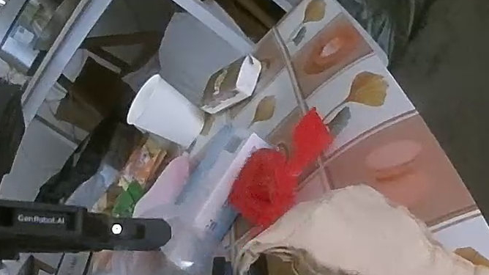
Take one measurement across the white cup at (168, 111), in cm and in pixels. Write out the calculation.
Physical size: about 6.0 cm
Edge pixels: (157, 134), (179, 93)
Apparent size = sqrt((179 - 157)^2 + (134 - 93)^2) = 47 px
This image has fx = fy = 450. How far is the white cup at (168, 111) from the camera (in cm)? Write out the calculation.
Distance from the camera = focal length * physical size / apparent size = 450 * 6.0 / 47 = 57.4 cm
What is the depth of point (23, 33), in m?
1.144
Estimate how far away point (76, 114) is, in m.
2.059
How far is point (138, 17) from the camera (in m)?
2.070
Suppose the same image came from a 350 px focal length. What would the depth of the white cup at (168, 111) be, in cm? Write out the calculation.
Distance from the camera = focal length * physical size / apparent size = 350 * 6.0 / 47 = 44.7 cm
